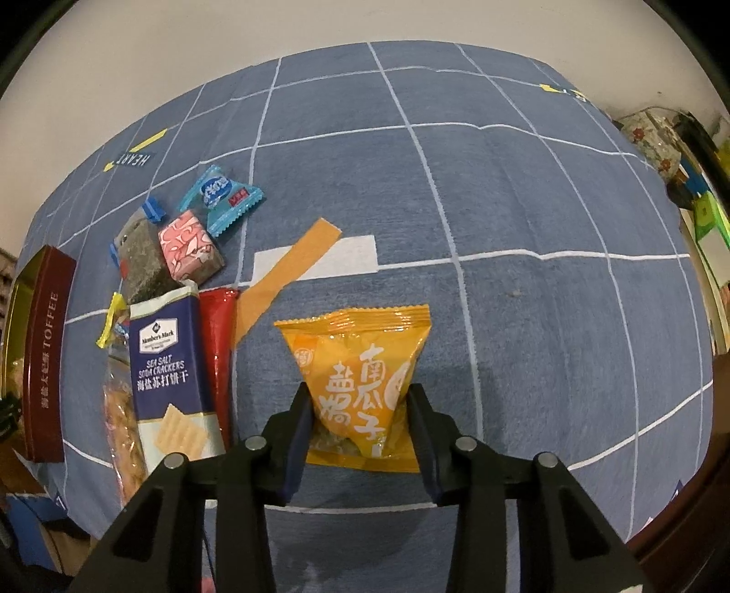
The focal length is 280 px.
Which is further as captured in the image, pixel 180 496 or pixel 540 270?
pixel 540 270

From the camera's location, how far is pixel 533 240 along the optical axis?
14.5cm

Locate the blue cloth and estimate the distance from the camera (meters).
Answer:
[524, 205], 0.153 meters

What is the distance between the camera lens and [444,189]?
0.528ft

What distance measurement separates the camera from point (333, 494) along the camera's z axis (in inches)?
4.66

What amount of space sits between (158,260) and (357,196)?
0.13 metres

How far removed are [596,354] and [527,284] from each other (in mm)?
63

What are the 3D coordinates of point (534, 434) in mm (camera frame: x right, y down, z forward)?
(89, 61, 114)

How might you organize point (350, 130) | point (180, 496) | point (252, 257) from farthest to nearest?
point (350, 130)
point (252, 257)
point (180, 496)

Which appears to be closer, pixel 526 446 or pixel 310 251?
pixel 526 446

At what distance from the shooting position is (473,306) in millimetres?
137

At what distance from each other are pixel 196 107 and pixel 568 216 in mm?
427

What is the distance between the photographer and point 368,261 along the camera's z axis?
151mm

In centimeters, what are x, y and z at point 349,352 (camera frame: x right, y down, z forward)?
(-0.4, 1.5, 11.4)

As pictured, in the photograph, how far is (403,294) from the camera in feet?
0.47

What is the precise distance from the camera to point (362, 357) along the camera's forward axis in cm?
11.2

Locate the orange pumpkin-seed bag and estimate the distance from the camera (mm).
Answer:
[360, 378], 106 mm

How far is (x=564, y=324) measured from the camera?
0.13 m

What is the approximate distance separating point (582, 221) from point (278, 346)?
0.721 ft
